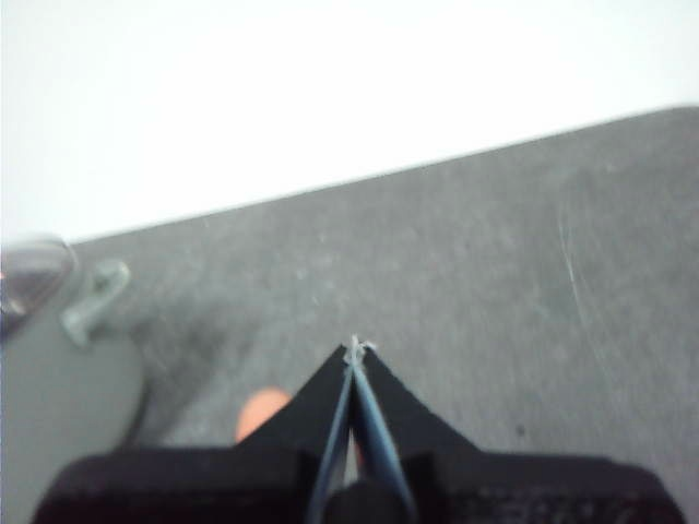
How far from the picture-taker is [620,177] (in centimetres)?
56.7

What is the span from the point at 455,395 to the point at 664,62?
60.6 cm

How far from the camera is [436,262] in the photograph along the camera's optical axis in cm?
50.7

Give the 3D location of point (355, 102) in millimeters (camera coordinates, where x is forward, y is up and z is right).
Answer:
(724, 233, -4)

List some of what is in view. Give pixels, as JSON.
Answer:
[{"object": "egg", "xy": [262, 413]}]

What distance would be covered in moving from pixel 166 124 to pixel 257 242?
0.255 m

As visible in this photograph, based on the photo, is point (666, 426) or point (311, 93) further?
point (311, 93)

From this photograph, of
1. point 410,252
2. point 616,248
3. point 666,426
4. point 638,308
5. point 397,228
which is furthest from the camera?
point 397,228

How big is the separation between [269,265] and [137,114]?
1.155 feet

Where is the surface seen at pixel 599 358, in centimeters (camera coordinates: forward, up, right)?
(34.2, -6.8, 16.6)

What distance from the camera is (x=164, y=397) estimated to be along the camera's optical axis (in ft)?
1.392

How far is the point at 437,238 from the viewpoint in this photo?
0.552 metres

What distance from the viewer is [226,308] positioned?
53.3cm

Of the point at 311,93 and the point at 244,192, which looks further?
the point at 244,192

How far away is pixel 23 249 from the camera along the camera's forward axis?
1.359 feet

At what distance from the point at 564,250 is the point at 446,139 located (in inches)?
13.19

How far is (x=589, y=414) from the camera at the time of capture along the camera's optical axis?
30.5 centimetres

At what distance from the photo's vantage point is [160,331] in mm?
525
